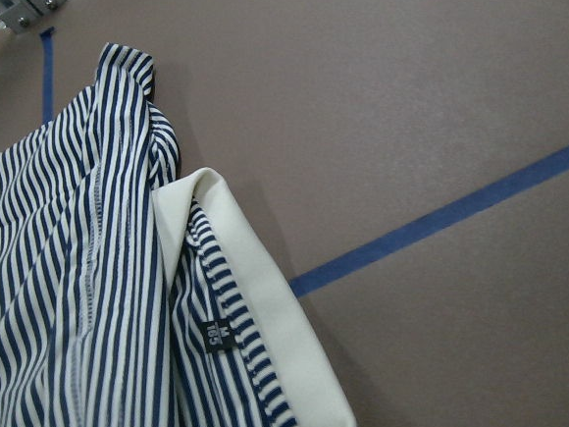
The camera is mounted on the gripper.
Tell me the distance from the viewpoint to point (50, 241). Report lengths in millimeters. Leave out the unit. 266
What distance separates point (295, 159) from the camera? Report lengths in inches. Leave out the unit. 9.7
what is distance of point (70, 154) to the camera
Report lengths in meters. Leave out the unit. 0.307
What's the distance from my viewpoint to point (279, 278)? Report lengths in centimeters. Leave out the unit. 19.6
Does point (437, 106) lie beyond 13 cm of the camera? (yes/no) yes
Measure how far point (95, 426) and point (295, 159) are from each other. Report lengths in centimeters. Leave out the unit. 15.7
